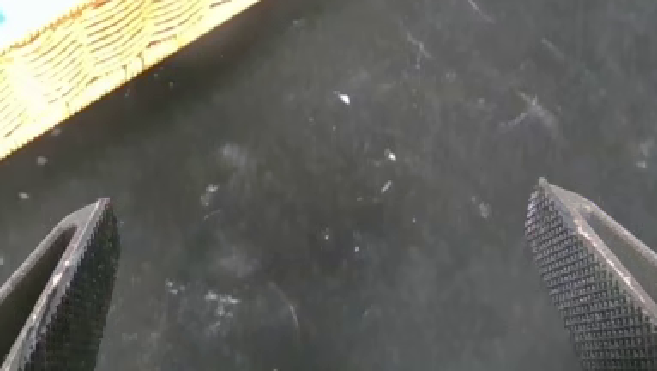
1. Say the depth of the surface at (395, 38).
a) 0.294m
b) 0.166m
a) 0.294m
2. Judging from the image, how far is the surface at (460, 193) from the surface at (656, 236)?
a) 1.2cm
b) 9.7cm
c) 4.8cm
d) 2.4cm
b) 9.7cm
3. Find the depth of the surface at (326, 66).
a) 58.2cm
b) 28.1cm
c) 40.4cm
b) 28.1cm
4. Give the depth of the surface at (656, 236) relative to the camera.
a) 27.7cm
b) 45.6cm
a) 27.7cm
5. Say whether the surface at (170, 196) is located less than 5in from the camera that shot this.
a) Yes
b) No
b) No
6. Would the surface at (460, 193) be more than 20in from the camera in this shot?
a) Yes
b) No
b) No
